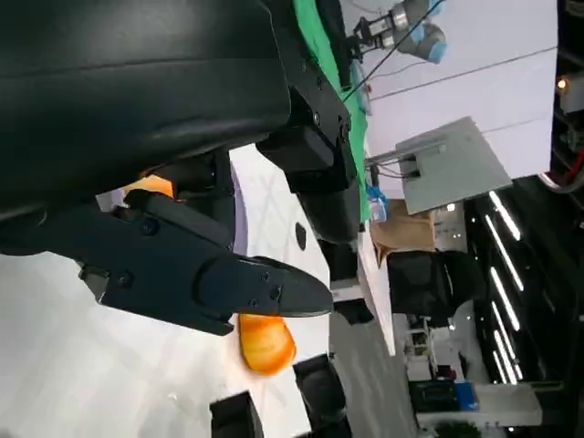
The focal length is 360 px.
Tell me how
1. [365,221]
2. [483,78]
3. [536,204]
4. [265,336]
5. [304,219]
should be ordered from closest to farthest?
[265,336], [304,219], [365,221], [483,78], [536,204]

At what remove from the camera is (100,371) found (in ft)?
0.752

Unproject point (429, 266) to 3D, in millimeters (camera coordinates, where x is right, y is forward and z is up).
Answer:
(852, 2311, -300)

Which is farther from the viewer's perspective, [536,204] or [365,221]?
[536,204]

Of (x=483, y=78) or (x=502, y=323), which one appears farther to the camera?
(x=502, y=323)

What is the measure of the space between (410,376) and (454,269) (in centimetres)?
419.4

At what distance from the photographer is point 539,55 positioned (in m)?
1.848

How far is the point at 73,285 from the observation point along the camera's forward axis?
22.4cm

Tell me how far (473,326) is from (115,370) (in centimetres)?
608.2

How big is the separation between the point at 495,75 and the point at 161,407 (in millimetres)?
2266

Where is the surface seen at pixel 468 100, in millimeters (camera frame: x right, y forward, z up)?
(991, 2060, 694)

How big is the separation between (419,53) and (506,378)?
5.445 m

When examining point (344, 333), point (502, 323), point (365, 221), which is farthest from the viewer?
point (502, 323)

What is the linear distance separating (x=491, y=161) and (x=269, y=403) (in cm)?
120.6

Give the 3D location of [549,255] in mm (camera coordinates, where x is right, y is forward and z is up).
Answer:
(3063, 4308, -432)

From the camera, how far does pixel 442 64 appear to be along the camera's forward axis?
199.2cm

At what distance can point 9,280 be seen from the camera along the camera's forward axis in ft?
0.621

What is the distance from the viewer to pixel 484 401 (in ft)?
16.760

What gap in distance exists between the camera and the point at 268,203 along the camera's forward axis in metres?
0.591

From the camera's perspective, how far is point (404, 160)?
156.9 centimetres

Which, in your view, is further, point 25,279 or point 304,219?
point 304,219

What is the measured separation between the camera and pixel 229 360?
1.227 feet

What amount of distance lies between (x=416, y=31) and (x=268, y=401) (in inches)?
50.28
